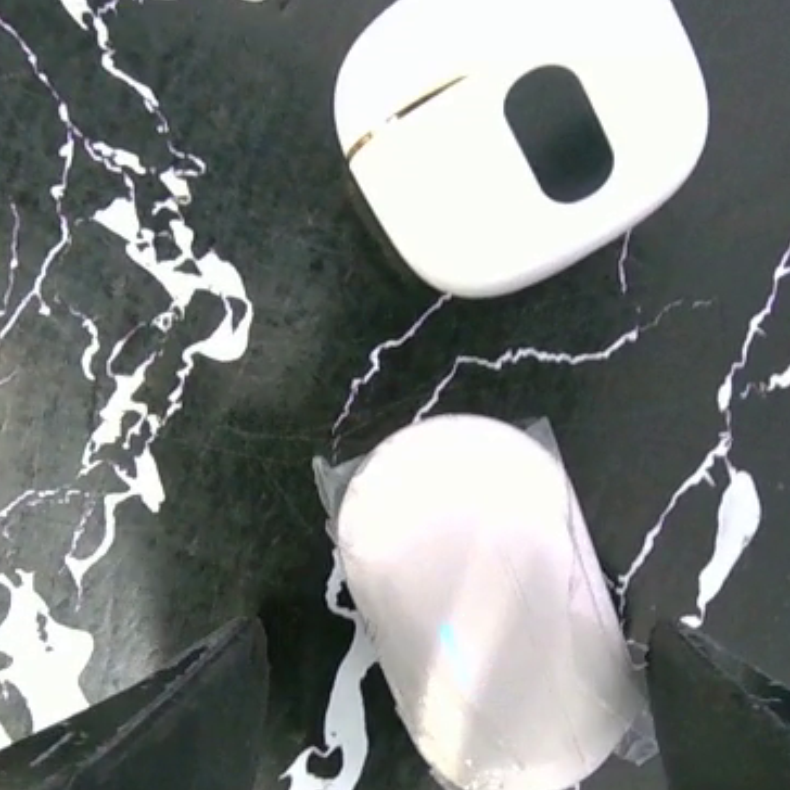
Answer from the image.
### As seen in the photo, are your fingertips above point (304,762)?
yep

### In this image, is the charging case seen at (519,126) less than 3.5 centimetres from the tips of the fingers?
nope

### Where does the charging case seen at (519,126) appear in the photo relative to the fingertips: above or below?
above

